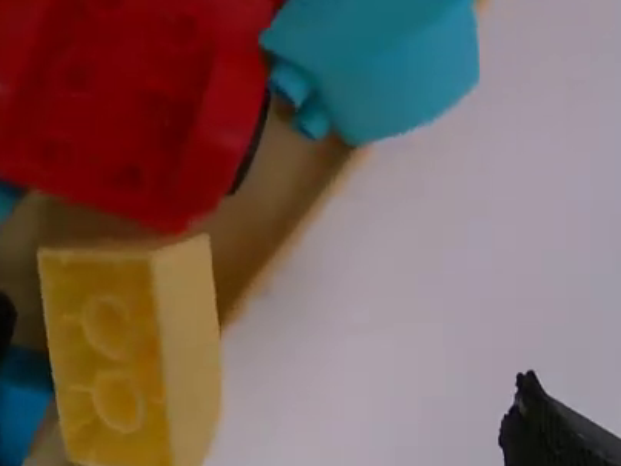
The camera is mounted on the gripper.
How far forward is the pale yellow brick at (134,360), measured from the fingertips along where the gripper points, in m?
Still 0.023m.
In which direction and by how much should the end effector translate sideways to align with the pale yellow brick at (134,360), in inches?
Something like 0.8in left.
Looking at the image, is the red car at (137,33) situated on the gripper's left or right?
Left for the red car at (137,33).
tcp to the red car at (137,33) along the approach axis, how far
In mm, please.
Around 47mm forward.
